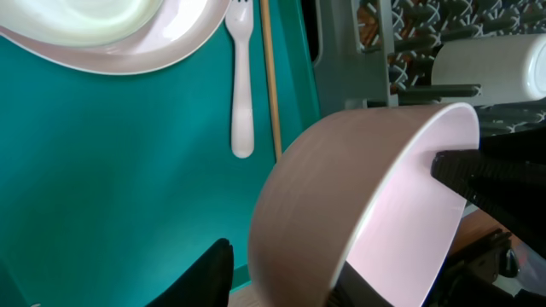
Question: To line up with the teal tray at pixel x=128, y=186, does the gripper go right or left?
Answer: Left

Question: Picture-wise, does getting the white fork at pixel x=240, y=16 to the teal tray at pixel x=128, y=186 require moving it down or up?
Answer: Down

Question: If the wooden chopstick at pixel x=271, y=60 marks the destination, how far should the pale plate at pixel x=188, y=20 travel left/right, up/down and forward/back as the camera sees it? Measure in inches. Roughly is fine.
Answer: Right: 3 inches, then down: 1 inch, then forward: 1 inch

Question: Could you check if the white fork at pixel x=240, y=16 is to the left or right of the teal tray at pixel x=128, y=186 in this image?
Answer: Right

